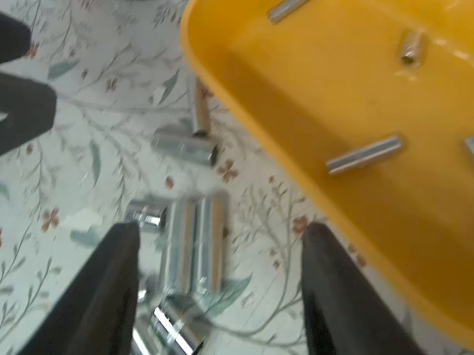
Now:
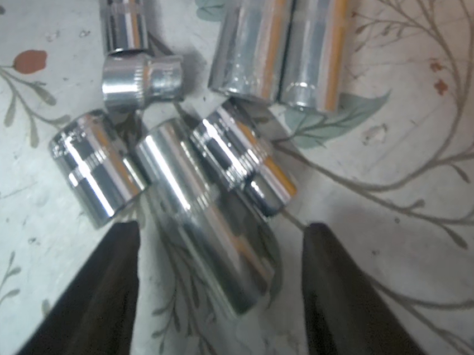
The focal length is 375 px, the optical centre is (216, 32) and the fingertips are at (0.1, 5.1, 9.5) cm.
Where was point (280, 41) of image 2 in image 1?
[188, 259]
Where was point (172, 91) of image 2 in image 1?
[143, 298]
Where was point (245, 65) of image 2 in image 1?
[172, 276]
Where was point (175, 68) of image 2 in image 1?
[143, 285]
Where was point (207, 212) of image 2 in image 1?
out of view
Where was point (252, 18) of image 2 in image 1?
[173, 251]
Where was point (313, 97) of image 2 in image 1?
[203, 286]
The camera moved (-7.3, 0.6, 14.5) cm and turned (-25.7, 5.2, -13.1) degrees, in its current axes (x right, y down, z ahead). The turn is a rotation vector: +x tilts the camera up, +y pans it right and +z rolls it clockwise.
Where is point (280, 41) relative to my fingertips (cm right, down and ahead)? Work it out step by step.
Same point in image 1: (188, 259)
Lens distortion: small
Corrected for the turn = (188, 259) rotated by (25.7, -5.2, 13.1) degrees = (133, 57)
Disparity in x = 133 − 280 = -147 px
Pixels from centre = 133 − 216 = -83 px
Depth = (focal length × move right − pixels from centre × move ahead) ÷ disparity = (375 × (-7.3) − (-83) × 14.5) ÷ (-147) = (-2737.5 − (-1203.5)) ÷ (-147) = -1534 ÷ (-147) = 10.4 cm
Right of the camera = (x − centre x) × depth ÷ focal length = (280 − 216) × 10.4 ÷ 375 = 1.8 cm
Down from the camera = (y − centre y) × depth ÷ focal length = (41 − 32) × 10.4 ÷ 375 = 0.2 cm
From the fingertips = (right, down, depth) − fingertips = (1.8, 0.2, 10.4) − (0.1, 5.1, 9.5) = (1.7, -4.9, 0.9) cm
Would the fingertips close on that exact spot? no
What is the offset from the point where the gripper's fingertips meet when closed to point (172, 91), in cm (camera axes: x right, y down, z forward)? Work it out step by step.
Same point in image 1: (143, 298)
Lens distortion: small
Corrected for the turn = (143, 298) rotated by (25.7, -5.2, 13.1) degrees = (89, 78)
Disparity in x = 89 − 172 = -83 px
Pixels from centre = 89 − 216 = -127 px
Depth = (focal length × move right − pixels from centre × move ahead) ÷ disparity = (375 × (-7.3) − (-127) × 14.5) ÷ (-83) = (-2737.5 − (-1841.5)) ÷ (-83) = -896 ÷ (-83) = 10.8 cm
Right of the camera = (x − centre x) × depth ÷ focal length = (172 − 216) × 10.8 ÷ 375 = -1.3 cm
Down from the camera = (y − centre y) × depth ÷ focal length = (91 − 32) × 10.8 ÷ 375 = 1.7 cm
From the fingertips = (right, down, depth) − fingertips = (-1.3, 1.7, 10.8) − (0.1, 5.1, 9.5) = (-1.4, -3.4, 1.3) cm
Would the fingertips close on that exact spot? no
